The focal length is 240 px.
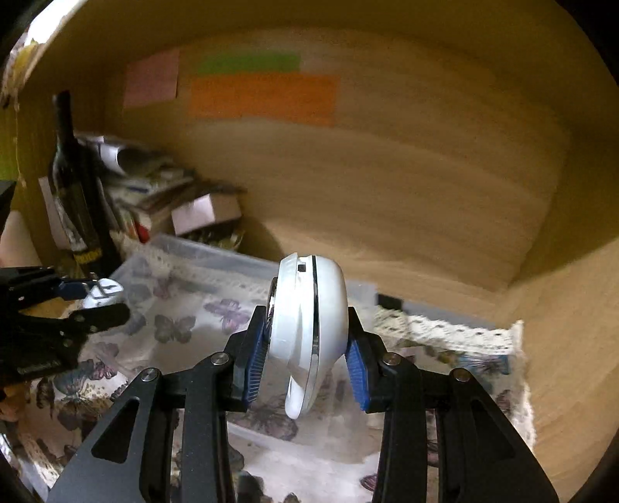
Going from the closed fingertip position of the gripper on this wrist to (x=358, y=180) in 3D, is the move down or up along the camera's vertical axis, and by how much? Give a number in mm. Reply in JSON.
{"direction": "up", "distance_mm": 128}

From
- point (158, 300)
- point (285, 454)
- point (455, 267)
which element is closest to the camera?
point (285, 454)

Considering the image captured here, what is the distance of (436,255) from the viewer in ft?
0.94

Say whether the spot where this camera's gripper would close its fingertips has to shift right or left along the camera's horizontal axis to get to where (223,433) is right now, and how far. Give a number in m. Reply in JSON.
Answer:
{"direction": "left", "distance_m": 0.023}

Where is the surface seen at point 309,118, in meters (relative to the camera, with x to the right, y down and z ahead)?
(0.006, -0.159, 0.242)

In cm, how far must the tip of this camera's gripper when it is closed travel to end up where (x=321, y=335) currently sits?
3.6

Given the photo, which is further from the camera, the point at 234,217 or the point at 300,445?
the point at 234,217

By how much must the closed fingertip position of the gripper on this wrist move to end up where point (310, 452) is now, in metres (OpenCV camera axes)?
(0.005, 0.128, 0.022)

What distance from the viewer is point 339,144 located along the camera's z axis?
25.1cm

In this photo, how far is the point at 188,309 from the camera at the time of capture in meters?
0.26

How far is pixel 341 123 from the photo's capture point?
0.774ft

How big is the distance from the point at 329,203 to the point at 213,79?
0.769 ft

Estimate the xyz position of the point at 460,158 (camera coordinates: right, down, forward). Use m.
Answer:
(0.178, -0.111, 0.212)

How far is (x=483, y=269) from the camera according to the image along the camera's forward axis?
0.892 feet

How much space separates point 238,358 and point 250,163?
0.27m

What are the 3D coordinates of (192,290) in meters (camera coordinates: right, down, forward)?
(-0.144, 0.043, 0.282)

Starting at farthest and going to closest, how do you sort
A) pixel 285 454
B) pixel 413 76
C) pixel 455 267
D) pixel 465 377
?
pixel 455 267 → pixel 413 76 → pixel 285 454 → pixel 465 377

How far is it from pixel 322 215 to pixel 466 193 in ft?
0.62

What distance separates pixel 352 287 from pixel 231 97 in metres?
0.27

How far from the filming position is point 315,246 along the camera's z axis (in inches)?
13.28

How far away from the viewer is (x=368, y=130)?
231mm

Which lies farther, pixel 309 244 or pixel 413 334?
pixel 309 244

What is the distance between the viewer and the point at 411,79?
0.18 m

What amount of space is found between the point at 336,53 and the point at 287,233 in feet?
0.81

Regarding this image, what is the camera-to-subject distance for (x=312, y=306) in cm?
9.6

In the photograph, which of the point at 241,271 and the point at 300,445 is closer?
the point at 300,445

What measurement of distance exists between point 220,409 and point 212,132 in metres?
0.33
